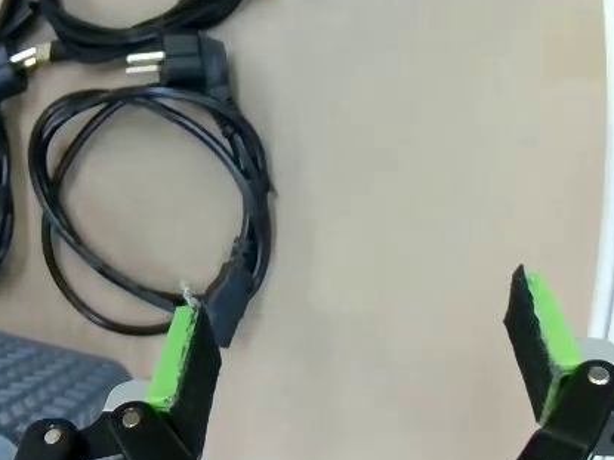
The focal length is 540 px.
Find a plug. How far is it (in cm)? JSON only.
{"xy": [188, 61], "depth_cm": 27.4}
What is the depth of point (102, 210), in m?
0.328
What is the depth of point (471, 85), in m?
0.275
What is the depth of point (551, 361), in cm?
9.9
